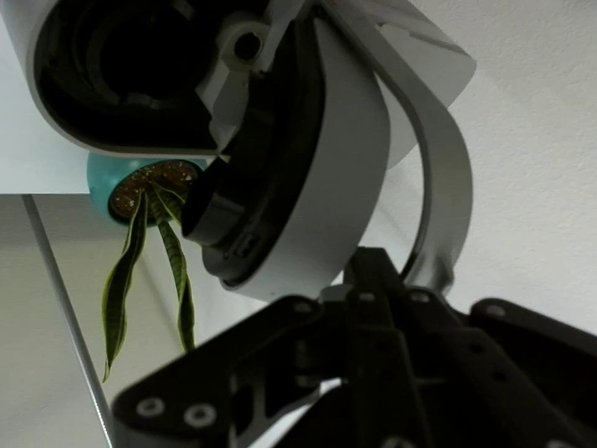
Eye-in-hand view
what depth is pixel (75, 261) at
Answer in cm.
120.7cm.
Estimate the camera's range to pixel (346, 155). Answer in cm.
17.7cm.
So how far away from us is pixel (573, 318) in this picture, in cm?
54.8cm.
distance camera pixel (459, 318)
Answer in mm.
123mm.
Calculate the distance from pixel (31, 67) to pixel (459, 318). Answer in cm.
17.7cm.
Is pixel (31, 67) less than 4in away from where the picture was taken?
No.
